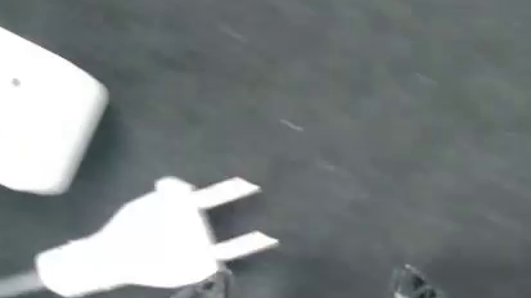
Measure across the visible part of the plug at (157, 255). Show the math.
Physical size ~ 2.2 cm
Opposite edges: (137, 198), (168, 287)
Apparent size = sqrt((168 - 137)**2 + (287 - 198)**2) = 94 px
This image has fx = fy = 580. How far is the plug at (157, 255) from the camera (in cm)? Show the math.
Depth = focal length * physical size / apparent size = 580 * 2.2 / 94 = 13.6 cm
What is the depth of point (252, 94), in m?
0.14
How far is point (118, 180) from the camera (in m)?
0.14
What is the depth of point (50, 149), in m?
0.13
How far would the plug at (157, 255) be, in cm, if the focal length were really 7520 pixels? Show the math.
Depth = focal length * physical size / apparent size = 7520 * 2.2 / 94 = 176.0 cm
